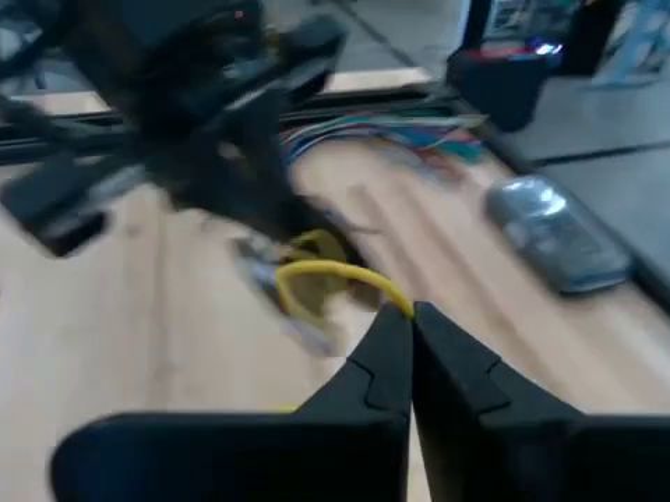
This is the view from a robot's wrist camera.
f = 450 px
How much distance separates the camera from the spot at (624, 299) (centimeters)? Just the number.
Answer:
39.6
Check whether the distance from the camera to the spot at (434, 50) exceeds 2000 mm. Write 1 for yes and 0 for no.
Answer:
1
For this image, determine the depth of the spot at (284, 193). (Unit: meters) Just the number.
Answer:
0.223
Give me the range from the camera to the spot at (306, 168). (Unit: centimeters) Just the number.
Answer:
54.3
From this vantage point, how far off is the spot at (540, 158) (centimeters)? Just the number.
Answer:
214.3
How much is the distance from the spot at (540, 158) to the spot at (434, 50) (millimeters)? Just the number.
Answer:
1291
